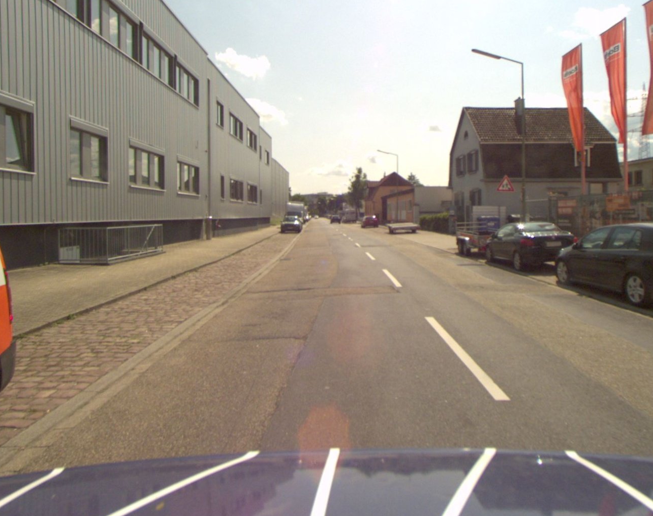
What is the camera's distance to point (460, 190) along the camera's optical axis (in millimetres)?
40396

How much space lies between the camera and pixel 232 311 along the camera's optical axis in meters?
8.65

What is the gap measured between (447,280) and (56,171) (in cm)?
1101

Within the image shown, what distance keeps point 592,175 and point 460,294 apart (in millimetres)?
30316

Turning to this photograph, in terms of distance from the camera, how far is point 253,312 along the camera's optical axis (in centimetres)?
842

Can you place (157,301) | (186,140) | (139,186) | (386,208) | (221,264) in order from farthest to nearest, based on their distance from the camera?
1. (386,208)
2. (186,140)
3. (139,186)
4. (221,264)
5. (157,301)

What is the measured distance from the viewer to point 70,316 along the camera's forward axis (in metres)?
7.74

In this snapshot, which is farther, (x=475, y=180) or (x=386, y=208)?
(x=386, y=208)

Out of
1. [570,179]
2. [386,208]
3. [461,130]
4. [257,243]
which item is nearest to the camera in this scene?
[257,243]

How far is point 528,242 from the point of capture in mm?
12281

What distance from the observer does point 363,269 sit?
506 inches

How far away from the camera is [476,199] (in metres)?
36.5

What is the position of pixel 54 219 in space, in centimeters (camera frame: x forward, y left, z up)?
(1310, 765, 114)

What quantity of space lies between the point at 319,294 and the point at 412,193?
38128mm

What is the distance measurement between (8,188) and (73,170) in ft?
11.3

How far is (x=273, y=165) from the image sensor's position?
185ft

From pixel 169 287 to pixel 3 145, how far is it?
5.29 metres

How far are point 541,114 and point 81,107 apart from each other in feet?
111

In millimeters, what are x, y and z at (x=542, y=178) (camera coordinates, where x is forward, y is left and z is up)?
(33483, -16053, 5972)

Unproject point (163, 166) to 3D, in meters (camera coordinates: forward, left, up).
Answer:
(20.48, 7.28, 4.17)

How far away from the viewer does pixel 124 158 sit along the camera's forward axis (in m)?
16.8

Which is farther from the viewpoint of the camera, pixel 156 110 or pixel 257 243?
pixel 257 243
